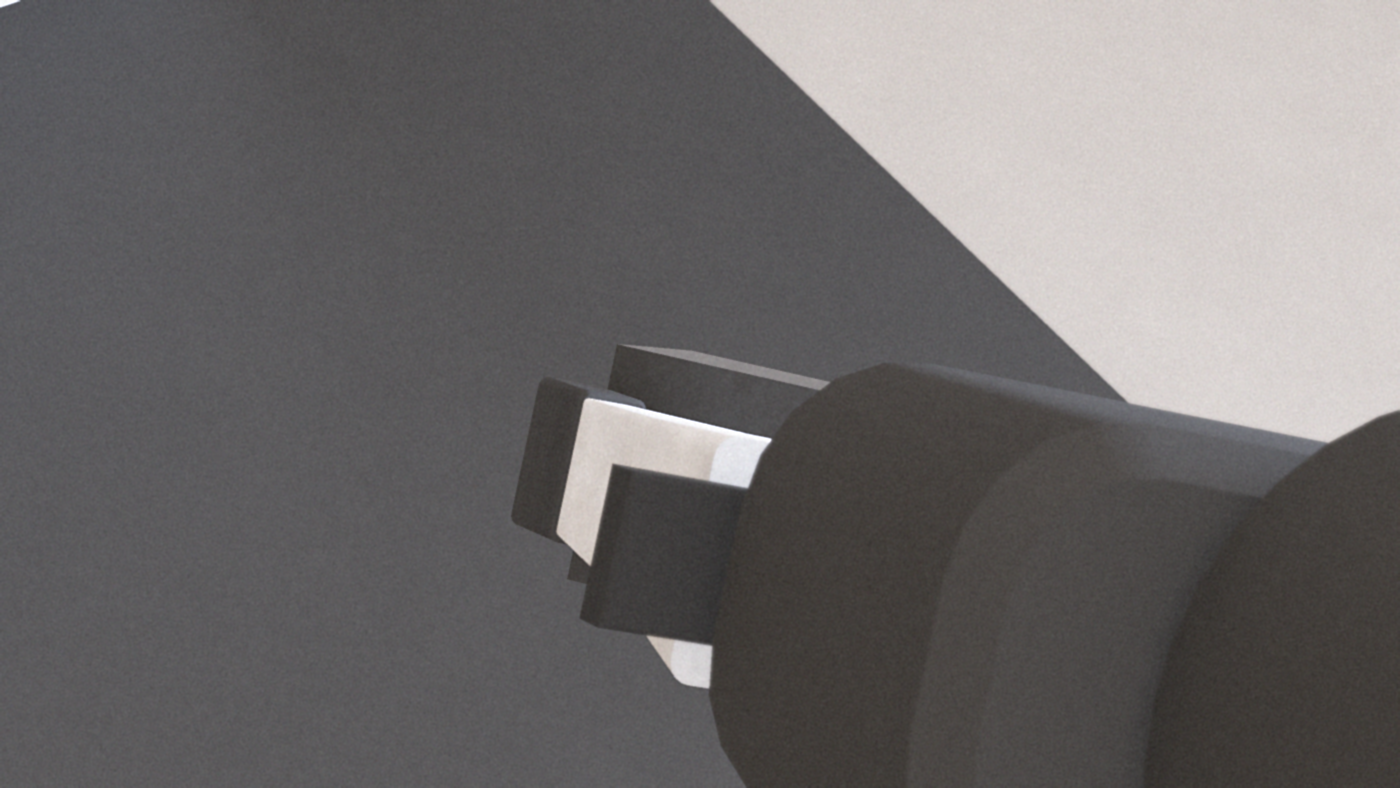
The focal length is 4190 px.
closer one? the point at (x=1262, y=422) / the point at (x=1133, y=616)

Should be the point at (x=1133, y=616).

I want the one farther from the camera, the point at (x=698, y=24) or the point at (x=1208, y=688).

That would be the point at (x=698, y=24).

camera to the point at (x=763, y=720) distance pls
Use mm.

It's 404mm away.

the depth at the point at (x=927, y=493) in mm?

Estimated at 384mm.

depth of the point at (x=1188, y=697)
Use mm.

Approximately 372mm.

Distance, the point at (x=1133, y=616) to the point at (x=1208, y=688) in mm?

The distance is about 12mm.

